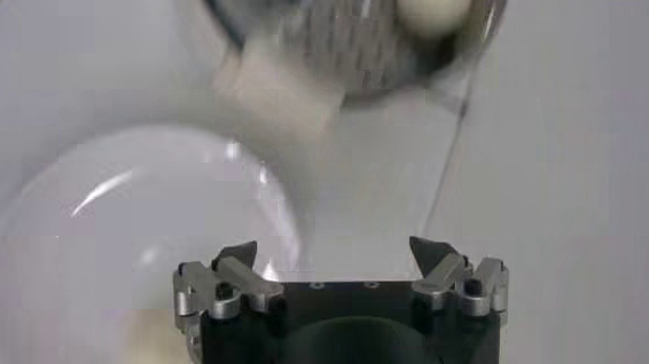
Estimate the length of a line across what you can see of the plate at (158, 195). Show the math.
Actual size ≈ 18.8 cm
Edges: (68, 153), (153, 309)
Size in pixels = √((153 - 68)² + (309 - 153)²) = 178 px
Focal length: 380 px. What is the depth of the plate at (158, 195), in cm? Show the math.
Distance from the camera = focal length · actual size / size in pixels = 380 · 18.8 / 178 = 40.1 cm
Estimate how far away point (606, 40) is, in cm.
47.9
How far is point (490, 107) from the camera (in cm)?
59.8
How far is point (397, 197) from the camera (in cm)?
55.8
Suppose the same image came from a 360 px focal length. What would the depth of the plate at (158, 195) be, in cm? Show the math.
Distance from the camera = focal length · actual size / size in pixels = 360 · 18.8 / 178 = 38.0 cm
